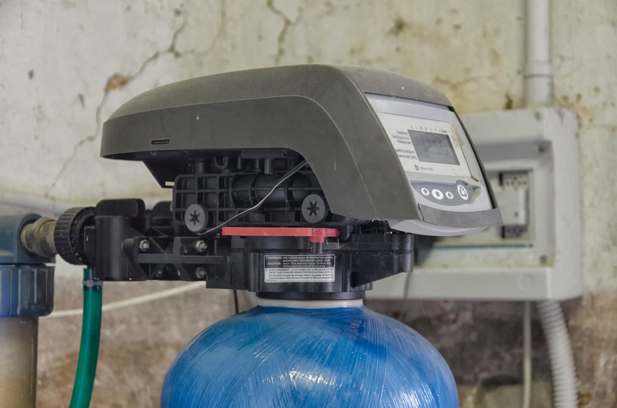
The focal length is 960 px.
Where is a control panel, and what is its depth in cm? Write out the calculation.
Position in the image: (434, 164)
Endpoints: (402, 98), (467, 233)
Span in the image = sqrt((467 - 402)**2 + (233 - 98)**2) = 150 px
Physical span ~ 14.0 cm
Distance from the camera = focal length * physical span / span in the image = 960 * 14.0 / 150 = 89.6 cm
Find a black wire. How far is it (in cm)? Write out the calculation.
Position in the image: (260, 202)
Endpoints: (197, 234), (306, 163)
Span in the image = sqrt((306 - 197)**2 + (234 - 163)**2) = 130 px
Physical span ~ 12.4 cm
Distance from the camera = focal length * physical span / span in the image = 960 * 12.4 / 130 = 91.6 cm
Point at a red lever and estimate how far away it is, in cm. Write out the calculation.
Position in the image: (282, 232)
Endpoints: (222, 230), (338, 234)
Span in the image = sqrt((338 - 222)**2 + (234 - 230)**2) = 116 px
Physical span ~ 11.1 cm
Distance from the camera = focal length * physical span / span in the image = 960 * 11.1 / 116 = 91.9 cm
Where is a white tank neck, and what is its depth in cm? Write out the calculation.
Position in the image: (309, 302)
Endpoints: (258, 302), (362, 304)
Span in the image = sqrt((362 - 258)**2 + (304 - 302)**2) = 104 px
Physical span ~ 10.5 cm
Distance from the camera = focal length * physical span / span in the image = 960 * 10.5 / 104 = 96.9 cm
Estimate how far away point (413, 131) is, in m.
0.898
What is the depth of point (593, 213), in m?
1.198
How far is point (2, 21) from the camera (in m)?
1.280
